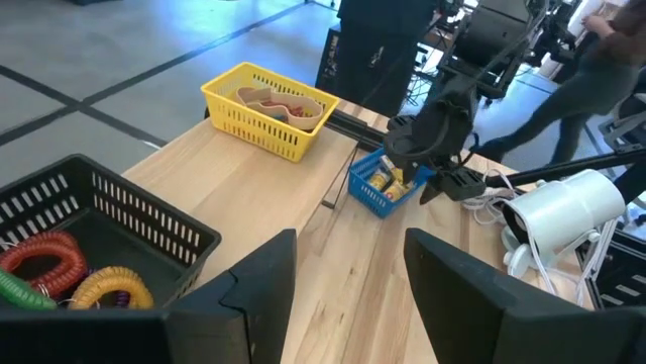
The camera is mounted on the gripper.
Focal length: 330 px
Homework: given the wrist camera view, must the robot's hand move up or down to point directly at the red coil? Answer in a sentence.
In the wrist camera frame, the gripper points at the red coil by going down.

Should the TCP slide left or right to align with the red coil? Answer in a sentence.
To reach the red coil, the hand has to go left.

Looking at the image, is the yellow tray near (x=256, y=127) situated on the gripper's left or right? Answer in a sentence.
To bring the tool in line with the yellow tray, nudge it left.

